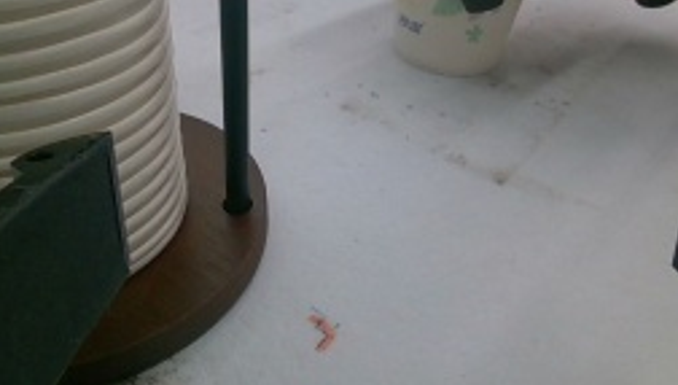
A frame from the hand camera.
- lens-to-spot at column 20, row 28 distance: 100 mm
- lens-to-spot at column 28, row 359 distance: 71 mm
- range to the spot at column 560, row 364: 152 mm
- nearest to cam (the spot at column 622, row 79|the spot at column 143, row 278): The spot at column 143, row 278
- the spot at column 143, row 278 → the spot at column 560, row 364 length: 108 mm
